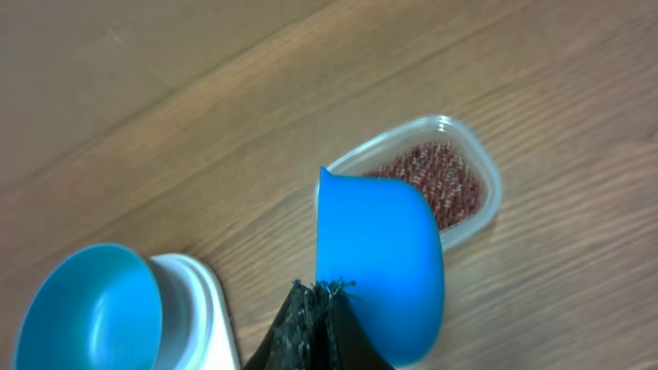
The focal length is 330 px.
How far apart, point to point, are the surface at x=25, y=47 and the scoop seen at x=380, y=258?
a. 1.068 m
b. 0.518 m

b. 0.518 m

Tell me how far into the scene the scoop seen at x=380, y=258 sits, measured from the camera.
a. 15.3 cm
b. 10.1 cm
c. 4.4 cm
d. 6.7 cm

b. 10.1 cm

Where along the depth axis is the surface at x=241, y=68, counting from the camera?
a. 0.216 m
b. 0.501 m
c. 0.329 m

b. 0.501 m

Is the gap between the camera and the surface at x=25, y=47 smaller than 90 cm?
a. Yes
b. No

a. Yes

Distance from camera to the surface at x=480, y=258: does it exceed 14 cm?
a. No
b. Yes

b. Yes

